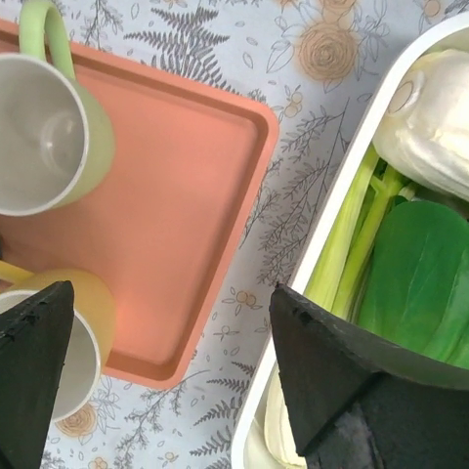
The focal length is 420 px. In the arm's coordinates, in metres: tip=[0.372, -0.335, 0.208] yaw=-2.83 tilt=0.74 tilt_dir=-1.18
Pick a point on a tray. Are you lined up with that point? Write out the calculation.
Tray: pixel (150, 232)
Going straight down, the gripper lands at: (187, 232)
Gap right in the image ≈ -0.028 m
Gap up in the image ≈ 0.001 m
Image right, in the arm's axes = (cos(yaw), sin(yaw)) = (cos(-2.83), sin(-2.83)) = (-0.952, -0.307)
Image up, in the arm's axes = (-sin(yaw), cos(yaw)) = (0.307, -0.952)
Move = gap right × image right + gap up × image up = -0.028 × (-0.952, -0.307) + 0.001 × (0.307, -0.952) = (0.027, 0.008) m
New position = tip + move = (0.372, -0.335) + (0.027, 0.008) = (0.399, -0.327) m
Distance to move = √(0.027² + 0.008²) = 0.028 m
Lined up (within 0.02 m)? 0.028 ≥ 0.02, so no
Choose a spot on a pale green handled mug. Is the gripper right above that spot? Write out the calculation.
Pale green handled mug: pixel (27, 137)
Going straight down, the gripper lands at: (187, 232)
Gap right in the image ≈ -0.113 m
Gap up in the image ≈ 0.070 m
Image right, in the arm's axes = (cos(yaw), sin(yaw)) = (cos(-2.83), sin(-2.83)) = (-0.952, -0.307)
Image up, in the arm's axes = (-sin(yaw), cos(yaw)) = (0.307, -0.952)
Move = gap right × image right + gap up × image up = -0.113 × (-0.952, -0.307) + 0.070 × (0.307, -0.952) = (0.129, -0.032) m
New position = tip + move = (0.372, -0.335) + (0.129, -0.032) = (0.501, -0.367) m
Distance to move = √(0.129² + (-0.032)²) = 0.133 m
Lined up (within 0.02 m)? 0.133 ≥ 0.02, so no
